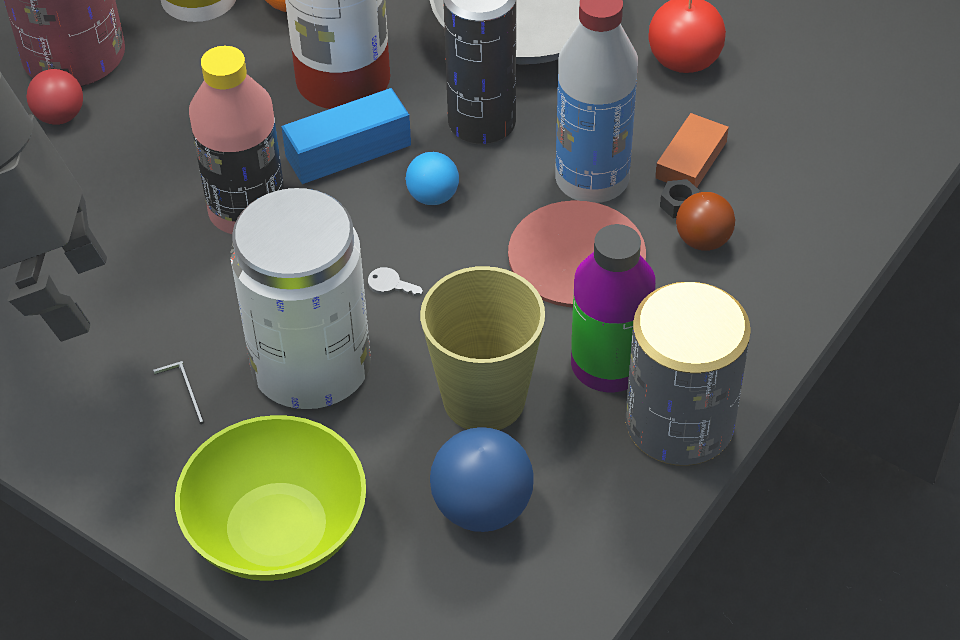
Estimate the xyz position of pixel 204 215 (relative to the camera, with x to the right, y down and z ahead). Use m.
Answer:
(-0.207, -0.078, 1.358)

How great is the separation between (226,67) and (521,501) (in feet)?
1.20

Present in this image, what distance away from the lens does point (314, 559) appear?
3.672 ft

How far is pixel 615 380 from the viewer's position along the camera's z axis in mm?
1239

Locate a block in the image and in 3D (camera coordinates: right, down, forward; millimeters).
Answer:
(346, 135), at (-100, -139, 1360)

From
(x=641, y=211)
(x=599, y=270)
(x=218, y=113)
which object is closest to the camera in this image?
(x=599, y=270)

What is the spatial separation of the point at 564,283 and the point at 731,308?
18.4cm

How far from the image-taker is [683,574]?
195.4 cm

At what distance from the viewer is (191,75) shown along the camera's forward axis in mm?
1454

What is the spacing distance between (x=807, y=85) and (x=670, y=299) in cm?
35.7

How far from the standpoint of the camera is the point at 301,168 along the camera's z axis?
1.36m

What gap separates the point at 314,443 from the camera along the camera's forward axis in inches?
46.88

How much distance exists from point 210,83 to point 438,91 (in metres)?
0.24

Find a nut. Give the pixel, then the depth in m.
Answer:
(676, 191), 1.359 m

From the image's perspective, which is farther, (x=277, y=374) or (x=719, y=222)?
(x=719, y=222)

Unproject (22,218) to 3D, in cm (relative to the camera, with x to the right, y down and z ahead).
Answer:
(-27.1, -6.0, 107.3)

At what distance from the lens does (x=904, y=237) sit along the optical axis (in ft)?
4.38

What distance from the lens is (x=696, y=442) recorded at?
1185 mm
